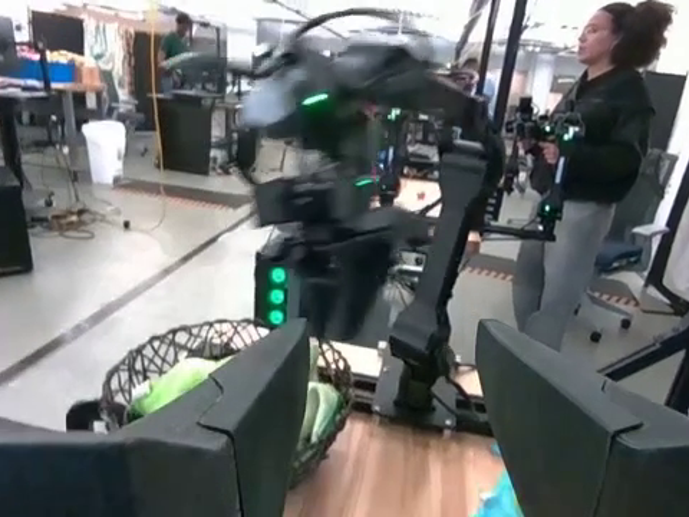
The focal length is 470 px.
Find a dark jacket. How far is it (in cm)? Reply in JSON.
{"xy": [613, 105], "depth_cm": 162.8}
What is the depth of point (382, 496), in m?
0.58
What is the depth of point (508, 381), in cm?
8.8
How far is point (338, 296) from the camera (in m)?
0.42
